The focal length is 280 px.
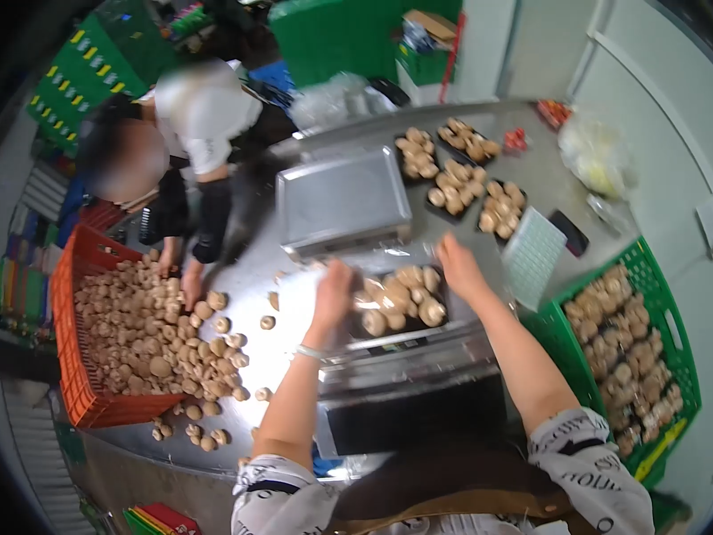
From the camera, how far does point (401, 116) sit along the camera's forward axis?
79.8 cm

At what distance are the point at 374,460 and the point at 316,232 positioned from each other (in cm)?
56.8

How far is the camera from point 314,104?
119.6 centimetres

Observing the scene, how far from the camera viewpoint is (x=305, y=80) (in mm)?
1327

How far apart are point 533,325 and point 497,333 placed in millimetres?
212

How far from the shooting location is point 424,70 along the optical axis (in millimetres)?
958

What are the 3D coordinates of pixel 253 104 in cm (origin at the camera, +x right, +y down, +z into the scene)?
(-30.3, -46.2, 64.7)

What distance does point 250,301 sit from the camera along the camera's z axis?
0.710 meters

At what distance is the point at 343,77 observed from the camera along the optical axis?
116.3cm

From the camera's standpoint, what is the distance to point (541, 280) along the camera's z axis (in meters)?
0.586

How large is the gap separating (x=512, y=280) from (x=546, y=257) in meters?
0.121

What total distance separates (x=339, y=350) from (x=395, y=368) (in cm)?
10.8

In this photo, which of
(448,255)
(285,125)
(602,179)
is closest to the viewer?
(448,255)

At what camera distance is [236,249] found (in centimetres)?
77.4

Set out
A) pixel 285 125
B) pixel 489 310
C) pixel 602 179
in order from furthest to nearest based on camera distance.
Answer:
pixel 285 125 → pixel 602 179 → pixel 489 310

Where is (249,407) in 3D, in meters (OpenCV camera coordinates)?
(-0.303, 0.385, 0.651)

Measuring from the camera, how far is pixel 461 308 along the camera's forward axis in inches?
19.54

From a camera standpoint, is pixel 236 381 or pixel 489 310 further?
pixel 236 381

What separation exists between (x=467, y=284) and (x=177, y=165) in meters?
0.941

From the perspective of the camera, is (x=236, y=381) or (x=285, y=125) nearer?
(x=236, y=381)

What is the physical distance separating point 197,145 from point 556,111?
1061 mm

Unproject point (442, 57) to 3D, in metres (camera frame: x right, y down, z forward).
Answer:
(0.340, -0.891, 0.867)
